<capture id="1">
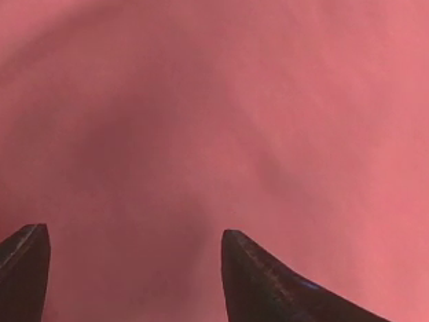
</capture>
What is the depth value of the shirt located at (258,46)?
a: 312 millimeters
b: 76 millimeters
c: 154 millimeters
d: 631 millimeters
c: 154 millimeters
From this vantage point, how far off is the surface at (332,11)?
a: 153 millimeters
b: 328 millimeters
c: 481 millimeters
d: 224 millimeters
a: 153 millimeters
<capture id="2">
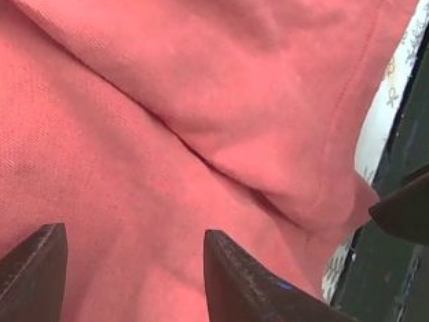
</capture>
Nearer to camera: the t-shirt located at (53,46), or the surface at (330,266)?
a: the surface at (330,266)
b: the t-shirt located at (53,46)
b: the t-shirt located at (53,46)
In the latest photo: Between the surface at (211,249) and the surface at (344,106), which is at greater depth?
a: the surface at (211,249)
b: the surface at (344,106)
b: the surface at (344,106)
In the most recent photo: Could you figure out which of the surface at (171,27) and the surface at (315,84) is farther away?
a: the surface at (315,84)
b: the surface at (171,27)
a: the surface at (315,84)
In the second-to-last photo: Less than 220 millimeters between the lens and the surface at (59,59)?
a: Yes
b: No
a: Yes
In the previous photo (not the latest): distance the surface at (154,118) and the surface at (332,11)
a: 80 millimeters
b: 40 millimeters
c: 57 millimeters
c: 57 millimeters
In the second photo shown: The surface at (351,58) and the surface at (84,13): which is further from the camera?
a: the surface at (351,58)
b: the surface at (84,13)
a: the surface at (351,58)
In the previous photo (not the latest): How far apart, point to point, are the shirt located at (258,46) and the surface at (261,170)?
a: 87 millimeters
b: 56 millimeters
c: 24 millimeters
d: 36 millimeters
d: 36 millimeters
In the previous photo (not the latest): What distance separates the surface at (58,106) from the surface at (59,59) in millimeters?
14 millimeters
